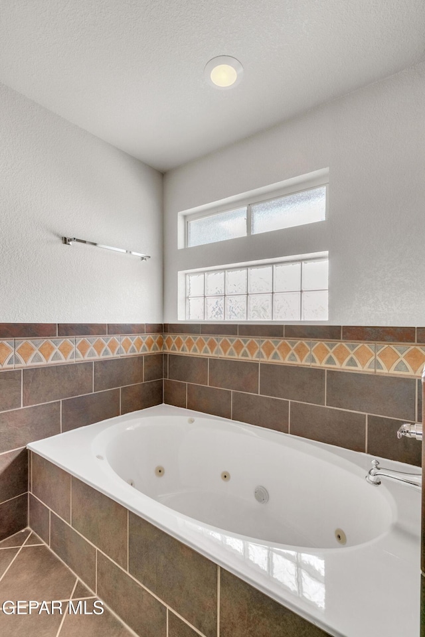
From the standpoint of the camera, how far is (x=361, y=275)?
5.68 ft

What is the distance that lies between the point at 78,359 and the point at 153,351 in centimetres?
67

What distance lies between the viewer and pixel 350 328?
5.78 feet

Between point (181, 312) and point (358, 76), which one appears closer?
point (358, 76)

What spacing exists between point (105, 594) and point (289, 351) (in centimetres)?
150

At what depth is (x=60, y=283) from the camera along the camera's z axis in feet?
6.44

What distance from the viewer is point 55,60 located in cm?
155

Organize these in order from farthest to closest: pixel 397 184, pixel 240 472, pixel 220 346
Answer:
1. pixel 220 346
2. pixel 240 472
3. pixel 397 184

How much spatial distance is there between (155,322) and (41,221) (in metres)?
1.11

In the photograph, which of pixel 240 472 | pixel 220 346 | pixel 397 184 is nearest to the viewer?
pixel 397 184

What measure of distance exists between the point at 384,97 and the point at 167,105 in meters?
1.20

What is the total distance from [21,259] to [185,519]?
160cm

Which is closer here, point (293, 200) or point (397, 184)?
point (397, 184)

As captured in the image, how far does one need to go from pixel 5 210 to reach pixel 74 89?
2.53ft

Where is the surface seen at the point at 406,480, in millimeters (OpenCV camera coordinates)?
(697, 580, 1117)

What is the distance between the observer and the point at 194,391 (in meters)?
2.46

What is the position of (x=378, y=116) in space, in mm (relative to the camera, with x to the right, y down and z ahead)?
(892, -1085, 1670)

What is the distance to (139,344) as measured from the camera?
246cm

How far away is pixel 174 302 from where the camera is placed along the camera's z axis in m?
2.62

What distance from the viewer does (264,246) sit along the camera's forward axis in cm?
213

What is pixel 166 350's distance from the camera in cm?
267

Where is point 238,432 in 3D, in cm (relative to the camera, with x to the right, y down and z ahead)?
(17, 74, 202)

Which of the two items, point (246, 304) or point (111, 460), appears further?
point (246, 304)
